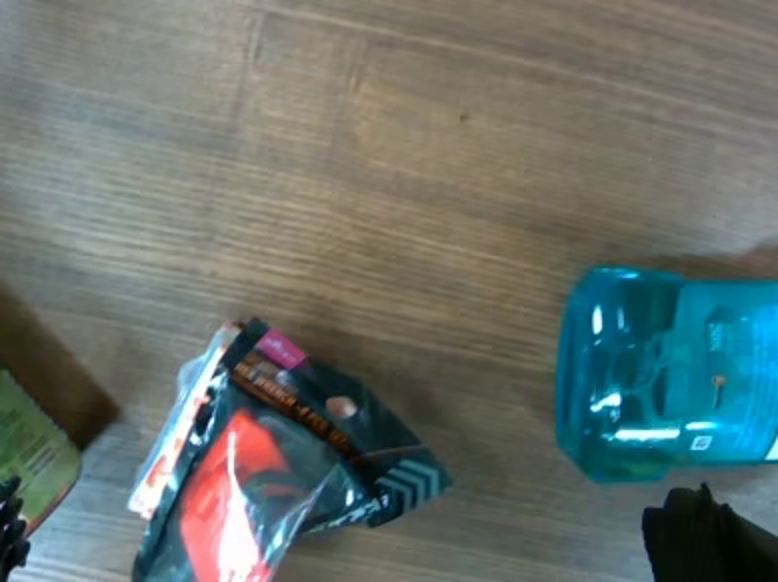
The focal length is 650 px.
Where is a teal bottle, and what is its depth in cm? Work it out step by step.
Location: (725, 373)
Edge pixels: (764, 283), (764, 463)
Size in the image = 463 − 283 = 180 px
Actual size ≈ 6.4 cm
Distance from the camera = focal length × actual size / size in the image = 650 × 6.4 / 180 = 23.1 cm
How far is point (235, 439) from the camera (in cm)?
20.7
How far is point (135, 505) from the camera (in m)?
0.230
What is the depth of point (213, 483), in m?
0.204
